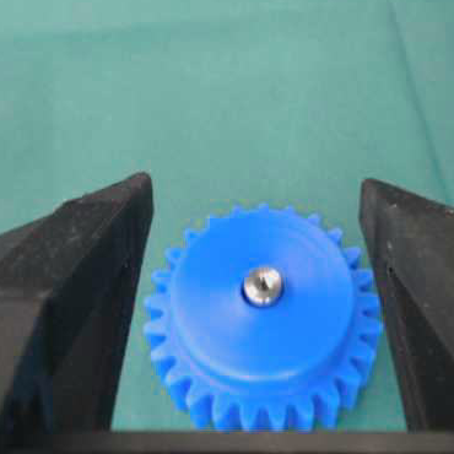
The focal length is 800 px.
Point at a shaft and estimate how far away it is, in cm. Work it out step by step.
Position in the image: (261, 286)
Edges: (242, 286), (282, 286)
Span in pixels = 282 − 242 = 40 px
Real span ≈ 1.3 cm
Depth = focal length × real span / span in pixels = 800 × 1.3 / 40 = 26.0 cm
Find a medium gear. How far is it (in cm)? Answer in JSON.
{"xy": [264, 325], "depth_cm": 24.6}
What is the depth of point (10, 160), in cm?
33.3
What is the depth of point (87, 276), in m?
0.11
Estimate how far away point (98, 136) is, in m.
0.34
